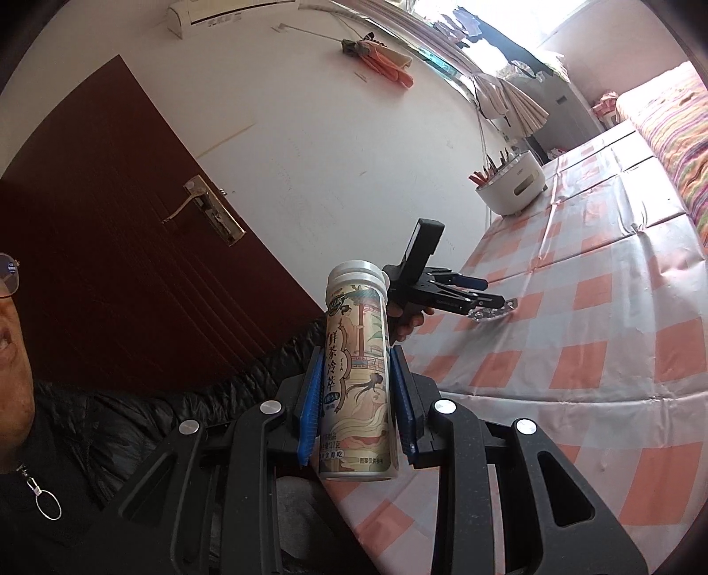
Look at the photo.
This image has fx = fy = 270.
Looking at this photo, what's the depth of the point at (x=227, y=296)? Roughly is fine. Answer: 20 inches
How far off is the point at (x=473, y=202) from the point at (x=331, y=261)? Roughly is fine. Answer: 27 inches
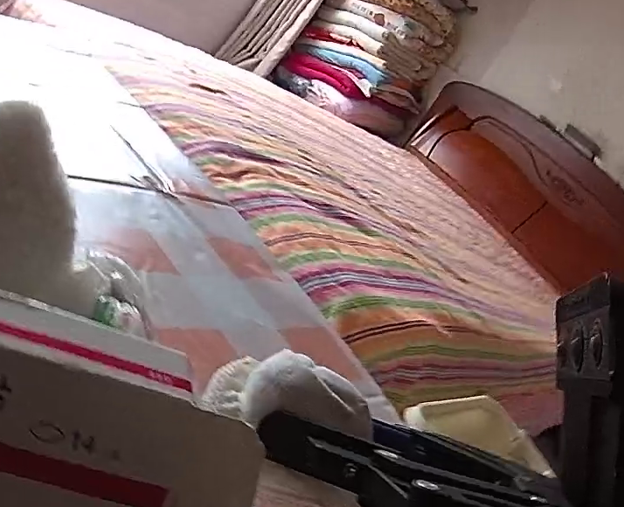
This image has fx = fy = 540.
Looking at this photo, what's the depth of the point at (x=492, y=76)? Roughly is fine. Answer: 107 inches
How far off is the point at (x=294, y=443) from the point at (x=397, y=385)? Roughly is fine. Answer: 17 inches
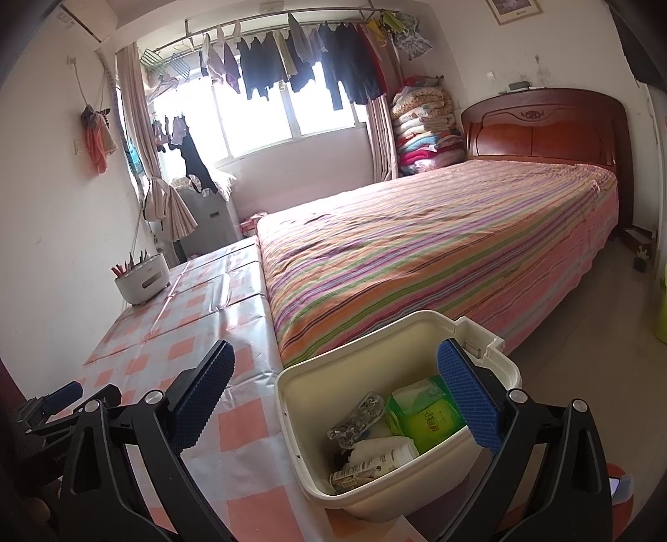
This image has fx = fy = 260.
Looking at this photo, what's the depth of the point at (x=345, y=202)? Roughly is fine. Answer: 48 inches
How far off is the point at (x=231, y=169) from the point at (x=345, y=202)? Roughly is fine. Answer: 72 inches
